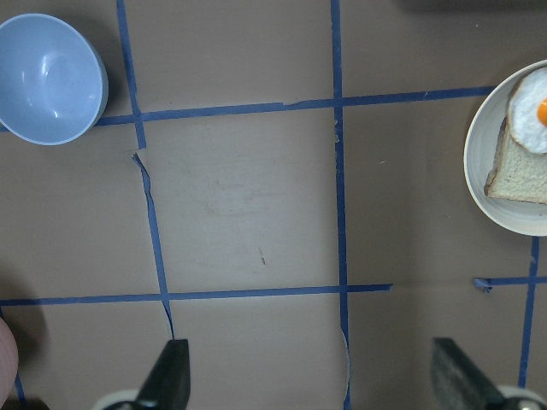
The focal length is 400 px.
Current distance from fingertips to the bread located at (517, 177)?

I'd put it at 40.4 cm.

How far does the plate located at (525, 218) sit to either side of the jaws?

Looks like 28.1 cm to the right.

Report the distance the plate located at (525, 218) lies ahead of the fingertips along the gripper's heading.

31.5 cm more.

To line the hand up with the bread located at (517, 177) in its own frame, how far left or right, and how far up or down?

It's 26.2 cm to the right and 5.8 cm up in the gripper's frame.

